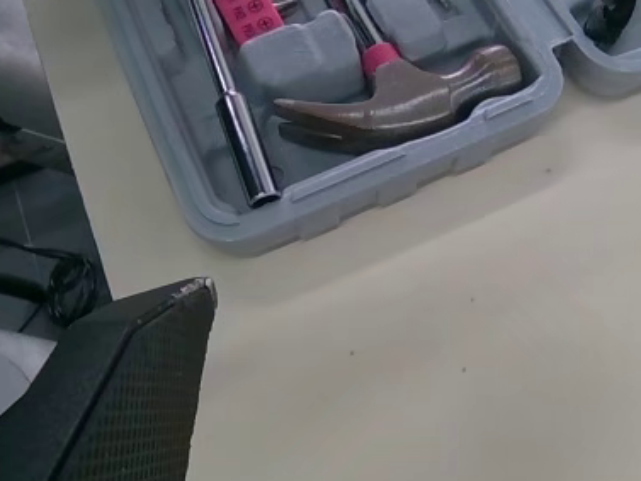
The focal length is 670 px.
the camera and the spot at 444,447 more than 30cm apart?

no

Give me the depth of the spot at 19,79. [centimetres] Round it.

38

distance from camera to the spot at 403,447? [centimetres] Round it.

18

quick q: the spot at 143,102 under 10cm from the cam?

no

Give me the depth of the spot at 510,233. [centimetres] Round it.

20

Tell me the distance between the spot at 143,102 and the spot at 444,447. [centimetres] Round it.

13

